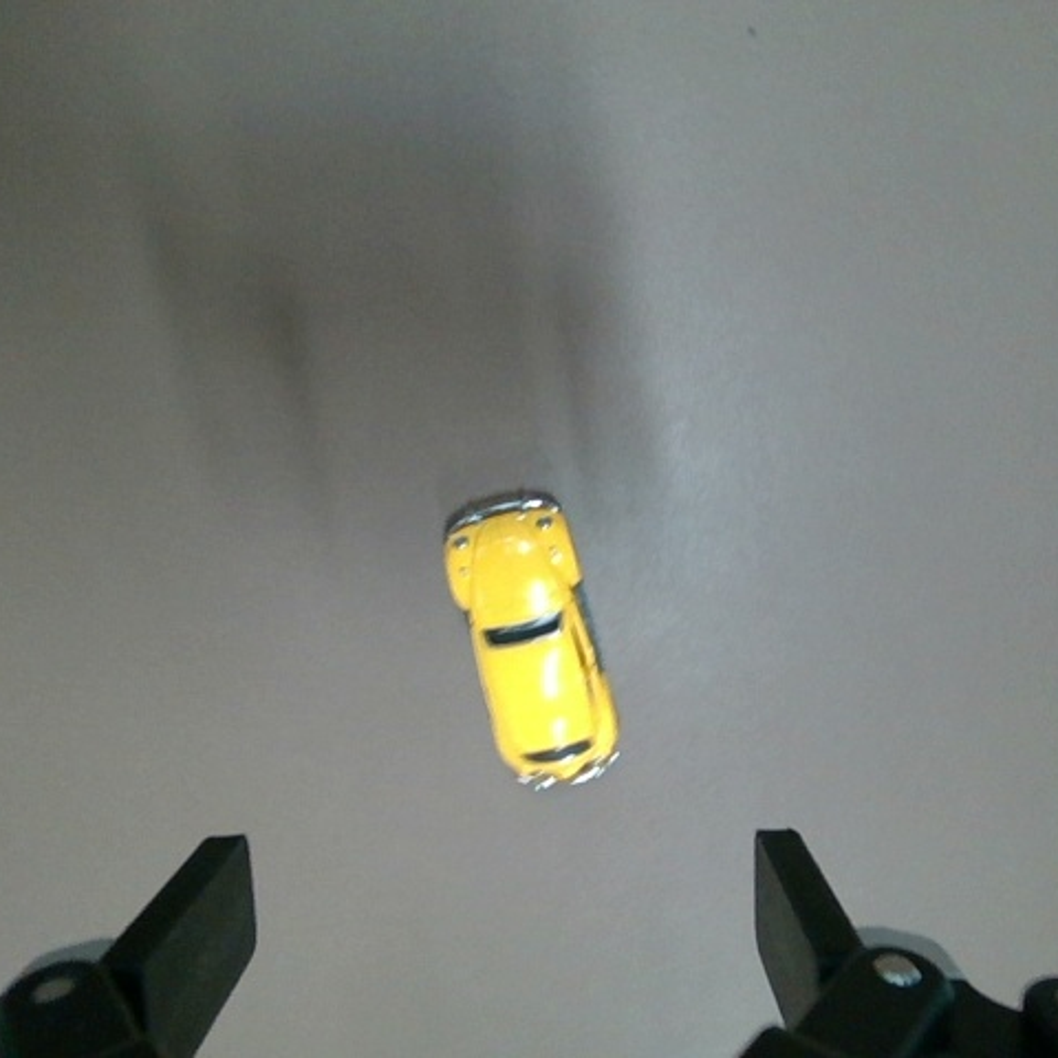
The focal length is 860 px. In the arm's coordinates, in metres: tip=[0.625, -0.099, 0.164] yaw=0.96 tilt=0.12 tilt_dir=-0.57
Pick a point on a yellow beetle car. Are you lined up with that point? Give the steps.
Yellow beetle car: pixel (510, 556)
Spot straight below the gripper: (524, 629)
Offset right in the image ≈ -0.005 m
Offset up in the image ≈ 0.022 m
Image right, in the arm's axes = (cos(yaw), sin(yaw)) = (cos(0.96), sin(0.96)) = (0.574, 0.819)
Image up, in the arm's axes = (-sin(yaw), cos(yaw)) = (-0.819, 0.574)
Move = offset right * image right + offset up * image up = -0.005 * (0.574, 0.819) + 0.022 * (-0.819, 0.574) = (-0.021, 0.009) m
Target = tip + move = (0.625, -0.099) + (-0.021, 0.009) = (0.604, -0.090) m
Length of the move = sqrt((-0.021)^2 + 0.009^2) = 0.023 m
Lined up (within 0.02 m)? 0.023 >= 0.02, so no
